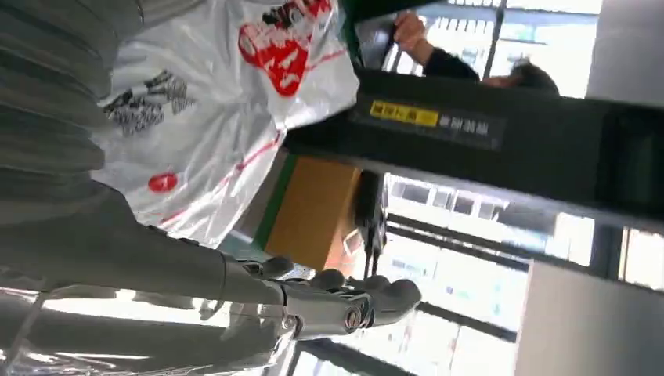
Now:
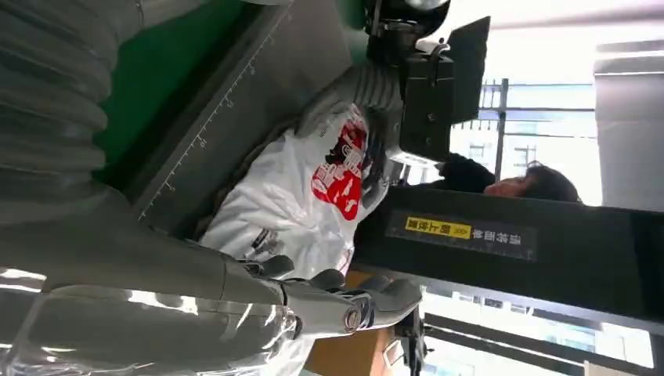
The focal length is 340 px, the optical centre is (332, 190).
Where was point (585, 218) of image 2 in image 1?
[558, 111]
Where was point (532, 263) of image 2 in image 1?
[495, 153]
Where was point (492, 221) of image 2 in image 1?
[462, 109]
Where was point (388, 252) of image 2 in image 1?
[350, 139]
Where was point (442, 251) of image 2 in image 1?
[406, 139]
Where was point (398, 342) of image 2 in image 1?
[358, 232]
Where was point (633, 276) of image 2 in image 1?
[592, 168]
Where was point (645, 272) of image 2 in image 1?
[605, 163]
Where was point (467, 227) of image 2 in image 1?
[434, 115]
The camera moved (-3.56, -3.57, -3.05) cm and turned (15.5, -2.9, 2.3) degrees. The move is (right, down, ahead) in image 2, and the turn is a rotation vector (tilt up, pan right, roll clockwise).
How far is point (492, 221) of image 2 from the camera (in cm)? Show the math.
Same point in image 1: (462, 109)
Lens distortion: small
Without the rotation = (462, 109) rotated by (-15.5, 2.9, -2.3) degrees = (477, 196)
Parallax in y = 196 - 221 = -25 px
Pixels from centre = 196 - 190 = 6 px
Depth = (focal length * move down - pixels from centre * move ahead) / parallax = (340 * (-3.57) - 6 * (-3.05)) / (-25) = (-1213.8 - (-18.3)) / (-25) = -1195.5 / (-25) = 47.8 cm
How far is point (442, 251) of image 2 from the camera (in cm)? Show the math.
Same point in image 1: (406, 139)
Lens distortion: small
Without the rotation = (406, 139) rotated by (-15.5, 2.9, -2.3) degrees = (424, 228)
Parallax in y = 228 - 251 = -23 px
Pixels from centre = 228 - 190 = 38 px
Depth = (focal length * move down - pixels from centre * move ahead) / parallax = (340 * (-3.57) - 38 * (-3.05)) / (-23) = (-1213.8 - (-115.9)) / (-23) = -1097.9 / (-23) = 47.7 cm
